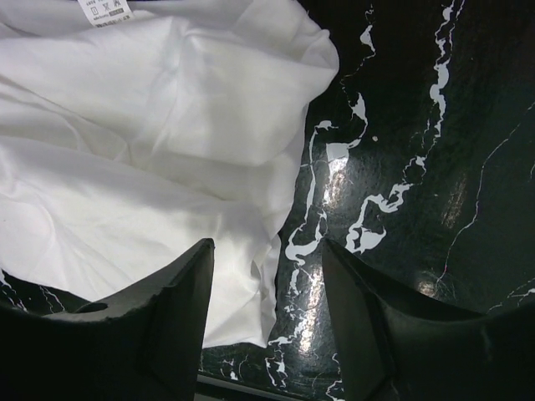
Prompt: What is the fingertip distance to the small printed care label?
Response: Around 141 mm.

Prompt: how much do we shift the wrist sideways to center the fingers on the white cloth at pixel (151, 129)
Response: 63 mm left.

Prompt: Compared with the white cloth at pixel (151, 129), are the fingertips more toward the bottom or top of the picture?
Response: Bottom.

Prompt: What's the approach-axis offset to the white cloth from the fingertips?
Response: Around 64 mm.

